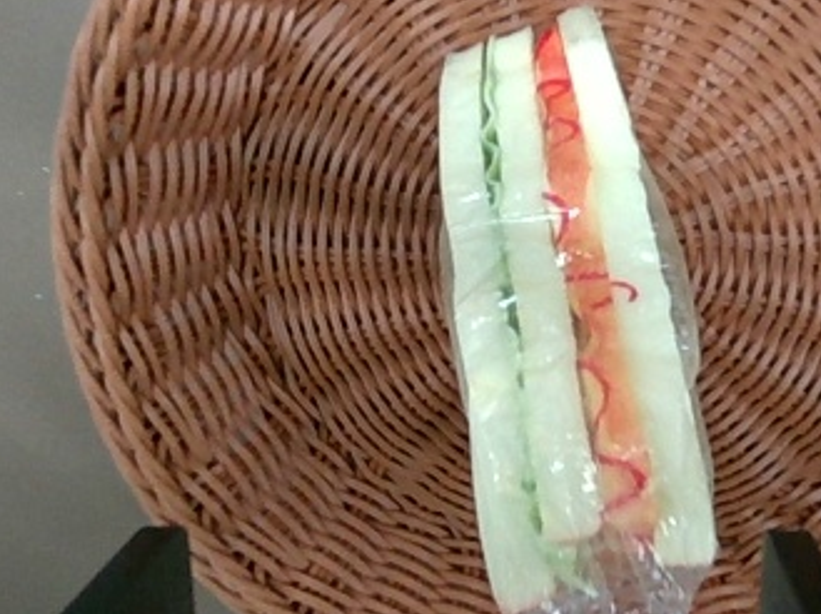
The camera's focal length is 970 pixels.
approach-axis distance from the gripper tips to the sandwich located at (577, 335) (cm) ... 5.4
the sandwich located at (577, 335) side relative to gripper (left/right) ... right
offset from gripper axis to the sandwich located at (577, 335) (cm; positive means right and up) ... 1.7, 2.2
